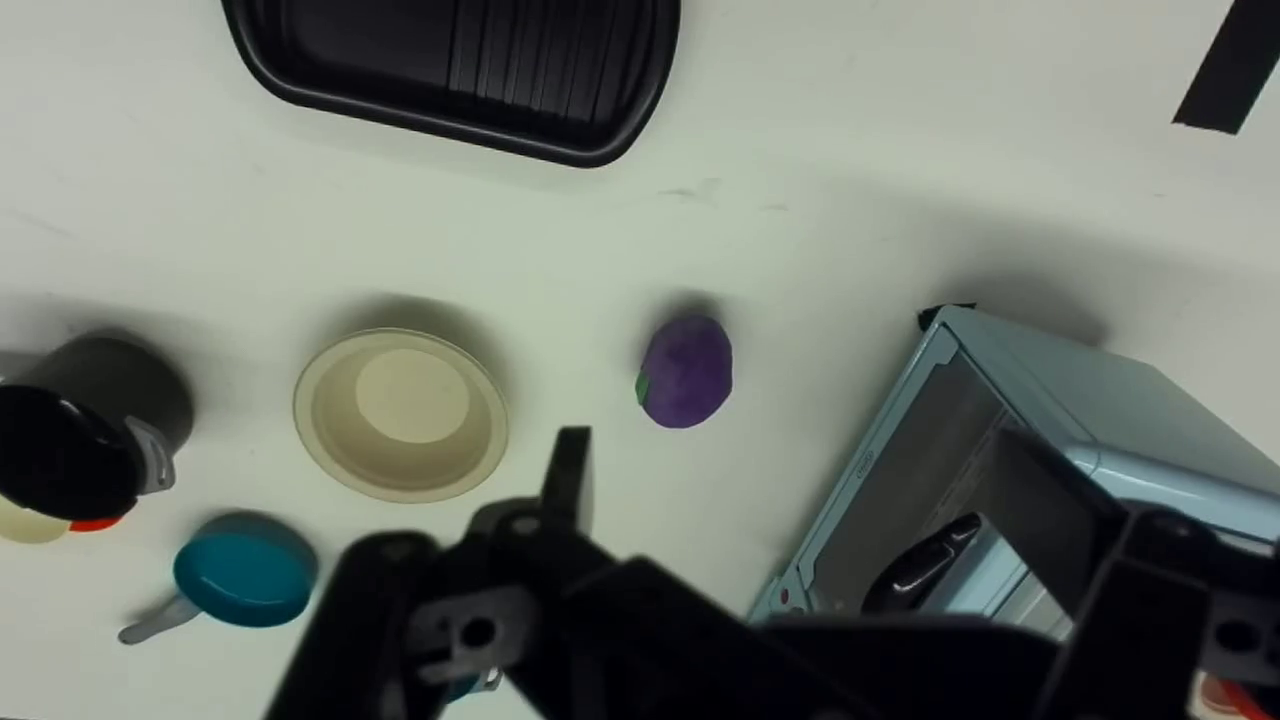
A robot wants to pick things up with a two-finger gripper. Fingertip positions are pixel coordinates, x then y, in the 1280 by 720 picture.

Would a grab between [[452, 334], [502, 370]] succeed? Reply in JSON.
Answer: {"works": false, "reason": "too_narrow"}

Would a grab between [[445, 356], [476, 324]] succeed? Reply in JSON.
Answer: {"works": true}

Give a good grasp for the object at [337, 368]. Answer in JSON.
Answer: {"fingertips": [[461, 381], [522, 385]]}

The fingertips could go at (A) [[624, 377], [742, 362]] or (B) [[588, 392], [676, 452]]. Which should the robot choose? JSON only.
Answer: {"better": "A", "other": "misses"}

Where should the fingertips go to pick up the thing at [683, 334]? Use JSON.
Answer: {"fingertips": [[635, 340], [727, 404]]}

